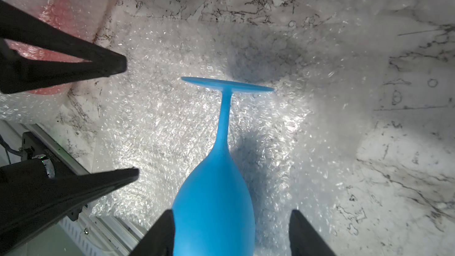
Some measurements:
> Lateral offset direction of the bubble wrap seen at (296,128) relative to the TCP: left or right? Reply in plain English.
In the photo, the bubble wrap seen at (296,128) is found to the right of the gripper.
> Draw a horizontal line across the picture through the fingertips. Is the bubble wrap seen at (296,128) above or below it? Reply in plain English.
The bubble wrap seen at (296,128) appears above the fingertips in the picture.
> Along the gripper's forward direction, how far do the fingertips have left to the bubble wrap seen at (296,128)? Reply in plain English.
The gripper's remaining advance to be level with the bubble wrap seen at (296,128) is 4.0 in.
